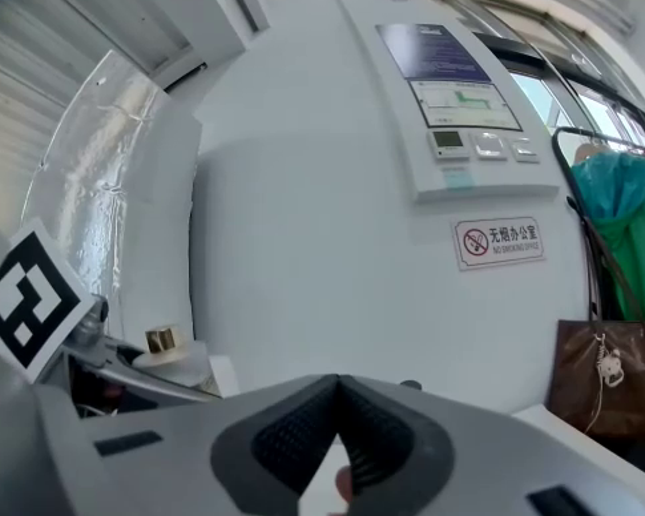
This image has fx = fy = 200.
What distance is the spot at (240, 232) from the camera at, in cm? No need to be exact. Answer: 53 centimetres
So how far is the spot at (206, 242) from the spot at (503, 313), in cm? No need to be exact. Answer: 79 centimetres
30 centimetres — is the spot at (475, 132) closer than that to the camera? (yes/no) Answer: No
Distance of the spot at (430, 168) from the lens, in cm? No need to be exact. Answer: 41 centimetres
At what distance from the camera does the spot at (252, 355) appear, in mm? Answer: 451 millimetres
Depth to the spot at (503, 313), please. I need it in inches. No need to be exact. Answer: 14 inches
